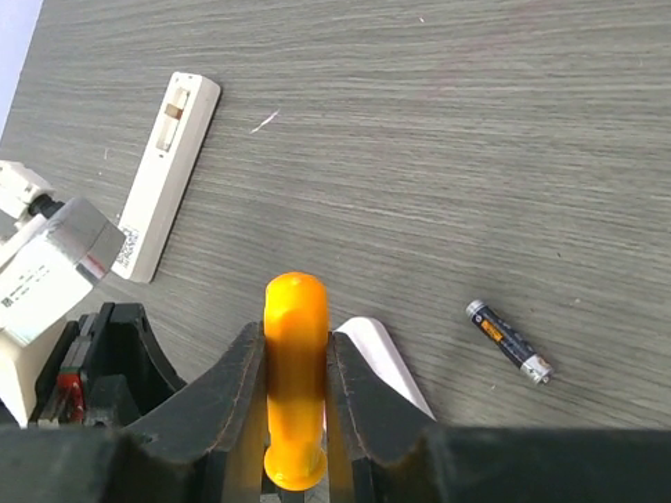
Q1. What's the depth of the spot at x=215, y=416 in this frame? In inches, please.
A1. 3.3 inches

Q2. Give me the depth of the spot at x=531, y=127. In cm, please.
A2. 24.6 centimetres

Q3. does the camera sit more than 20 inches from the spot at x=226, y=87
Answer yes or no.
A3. no

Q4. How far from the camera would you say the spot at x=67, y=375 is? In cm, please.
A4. 18.9 centimetres

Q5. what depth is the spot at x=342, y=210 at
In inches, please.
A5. 11.7 inches

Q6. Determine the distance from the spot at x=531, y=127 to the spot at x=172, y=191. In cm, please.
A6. 23.6 centimetres

